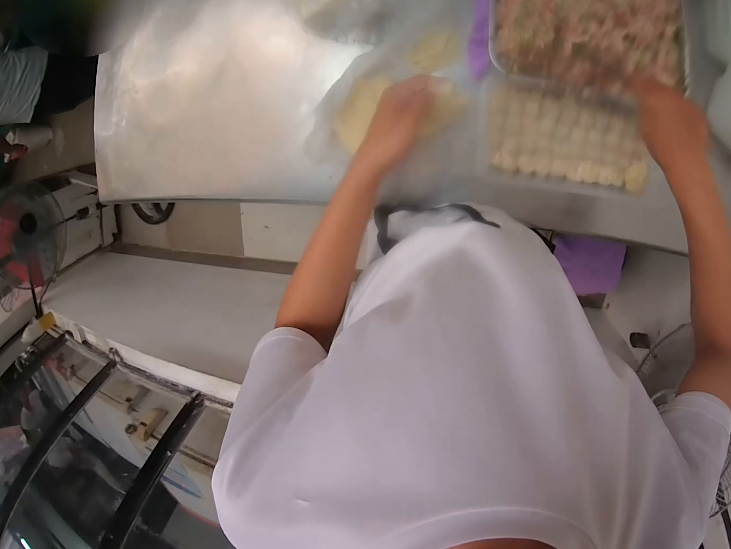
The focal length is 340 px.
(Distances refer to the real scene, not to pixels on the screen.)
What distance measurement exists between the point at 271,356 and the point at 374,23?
48.9 centimetres

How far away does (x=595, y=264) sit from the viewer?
3.173 feet

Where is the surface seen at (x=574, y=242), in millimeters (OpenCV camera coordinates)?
(679, -111, 951)

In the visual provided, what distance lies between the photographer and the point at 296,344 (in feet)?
1.114

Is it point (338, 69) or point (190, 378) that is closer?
point (338, 69)

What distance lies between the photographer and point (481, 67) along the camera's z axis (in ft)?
1.366

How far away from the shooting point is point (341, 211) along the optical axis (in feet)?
1.195

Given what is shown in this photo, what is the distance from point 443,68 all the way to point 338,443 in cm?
50.4

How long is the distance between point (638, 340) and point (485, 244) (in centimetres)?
91.9

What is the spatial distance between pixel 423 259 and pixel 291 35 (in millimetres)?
451

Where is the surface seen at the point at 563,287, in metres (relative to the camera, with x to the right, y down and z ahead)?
(0.177, 0.011, 0.266)

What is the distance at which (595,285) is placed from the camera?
103.2 centimetres

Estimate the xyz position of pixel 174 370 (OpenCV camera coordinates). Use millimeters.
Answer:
(-723, 338, 1066)

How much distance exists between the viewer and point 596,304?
133.9 centimetres

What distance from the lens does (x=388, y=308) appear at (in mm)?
282

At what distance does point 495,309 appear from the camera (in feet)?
0.840

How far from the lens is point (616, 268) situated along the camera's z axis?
0.931 meters

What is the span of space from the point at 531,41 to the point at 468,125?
0.172 m

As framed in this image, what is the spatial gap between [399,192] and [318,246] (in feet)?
0.783
